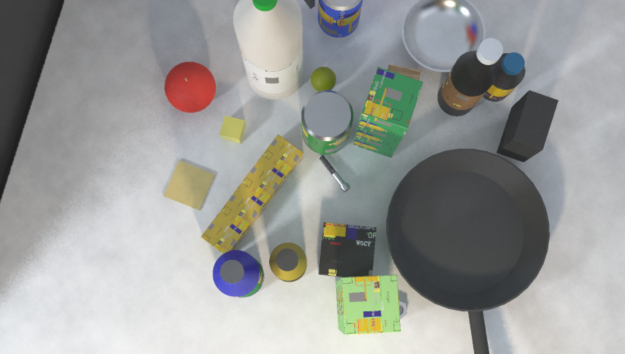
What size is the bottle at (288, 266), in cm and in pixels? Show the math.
Real size ≈ 5.4 cm
Edge pixels: (288, 243), (288, 282)
Size in the image = 282 - 243 = 39 px
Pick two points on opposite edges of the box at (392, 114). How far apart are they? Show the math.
Real size ≈ 6.3 cm
Edge pixels: (364, 105), (410, 120)
Size in the image = √((410 - 364)² + (120 - 105)²) = 48 px
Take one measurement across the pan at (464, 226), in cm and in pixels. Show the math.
Real size ≈ 24.0 cm
Edge pixels: (410, 169), (524, 290)
Size in the image = √((524 - 410)² + (290 - 169)²) = 166 px
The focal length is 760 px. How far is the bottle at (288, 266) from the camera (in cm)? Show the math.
Depth = focal length · real size / size in the image = 760 · 5.4 / 39 = 105.2 cm
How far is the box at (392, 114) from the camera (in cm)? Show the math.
Depth = focal length · real size / size in the image = 760 · 6.3 / 48 = 99.8 cm
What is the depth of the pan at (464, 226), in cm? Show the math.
Depth = focal length · real size / size in the image = 760 · 24.0 / 166 = 109.9 cm
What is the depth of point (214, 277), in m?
1.021
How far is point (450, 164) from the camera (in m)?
1.159
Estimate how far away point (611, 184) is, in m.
1.175
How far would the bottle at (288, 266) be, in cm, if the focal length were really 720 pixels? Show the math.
Depth = focal length · real size / size in the image = 720 · 5.4 / 39 = 99.7 cm
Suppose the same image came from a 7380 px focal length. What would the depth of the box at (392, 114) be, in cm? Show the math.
Depth = focal length · real size / size in the image = 7380 · 6.3 / 48 = 968.6 cm
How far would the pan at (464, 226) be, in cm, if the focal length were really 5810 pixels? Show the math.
Depth = focal length · real size / size in the image = 5810 · 24.0 / 166 = 840.0 cm
